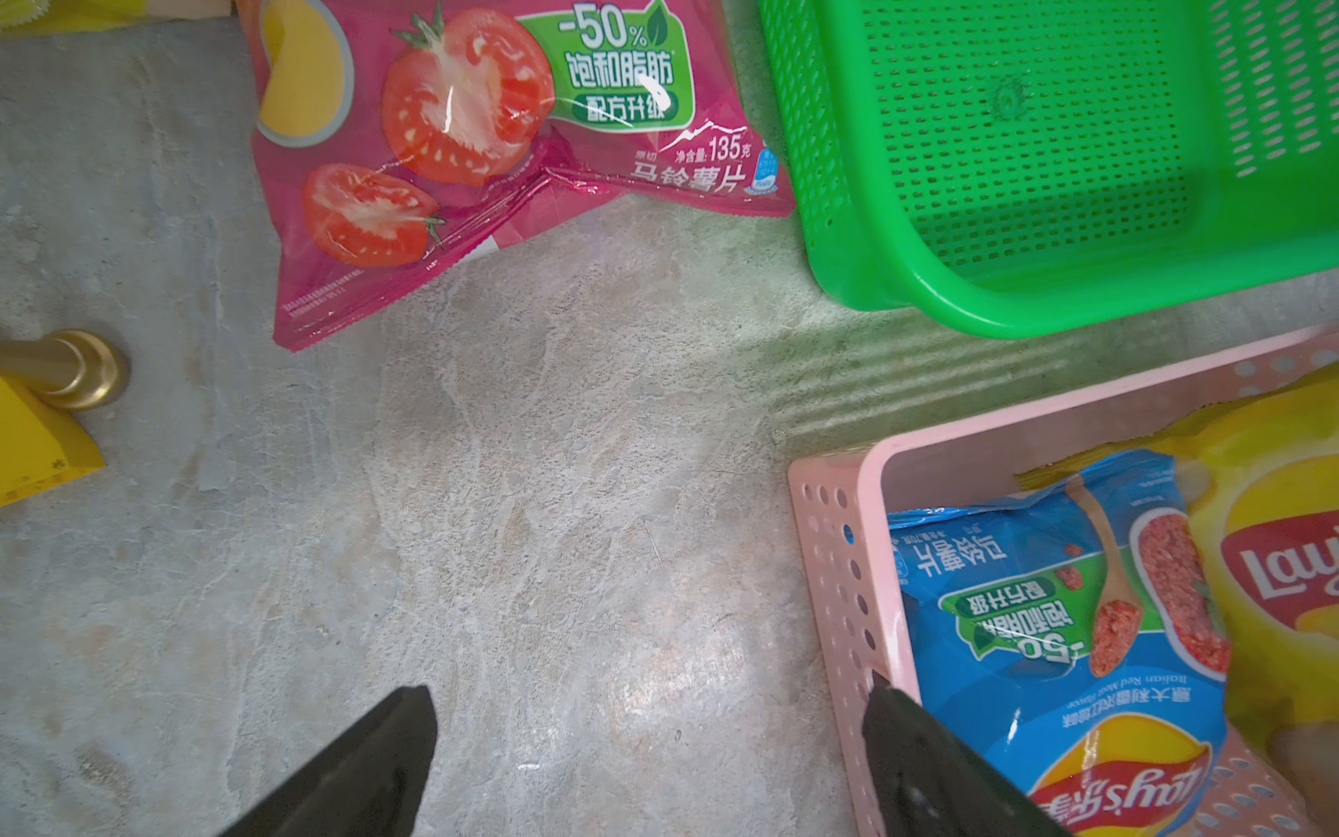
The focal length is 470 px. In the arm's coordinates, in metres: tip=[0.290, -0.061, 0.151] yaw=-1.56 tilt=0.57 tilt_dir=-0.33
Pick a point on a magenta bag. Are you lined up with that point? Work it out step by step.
Magenta bag: at (453, 123)
Going straight down, the gripper lands at: (593, 564)
Error right in the picture ≈ -0.051 m
Error up in the picture ≈ 0.144 m
Picture right, in the arm's axes = (cos(yaw), sin(yaw)) = (cos(-1.56), sin(-1.56)) = (0.011, -1.000)
Picture up, in the arm's axes = (-sin(yaw), cos(yaw)) = (1.000, 0.011)
Move = error right × picture right + error up × picture up = -0.051 × (0.011, -1.000) + 0.144 × (1.000, 0.011) = (0.143, 0.053) m
New position = tip + move = (0.290, -0.061) + (0.143, 0.053) = (0.433, -0.008) m
Length of the move = √(0.143² + 0.053²) = 0.153 m
Lined up (within 0.02 m)? 0.153 ≥ 0.02, so no
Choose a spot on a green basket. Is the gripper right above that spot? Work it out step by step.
Green basket: at (1099, 149)
Going straight down, the gripper lands at: (593, 564)
Error right in the picture ≈ 0.325 m
Error up in the picture ≈ 0.239 m
Picture right, in the arm's axes = (cos(yaw), sin(yaw)) = (cos(-1.56), sin(-1.56)) = (0.011, -1.000)
Picture up, in the arm's axes = (-sin(yaw), cos(yaw)) = (1.000, 0.011)
Move = error right × picture right + error up × picture up = 0.325 × (0.011, -1.000) + 0.239 × (1.000, 0.011) = (0.243, -0.322) m
New position = tip + move = (0.290, -0.061) + (0.243, -0.322) = (0.533, -0.383) m
Length of the move = √(0.243² + (-0.322)²) = 0.403 m
Lined up (within 0.02 m)? 0.403 ≥ 0.02, so no
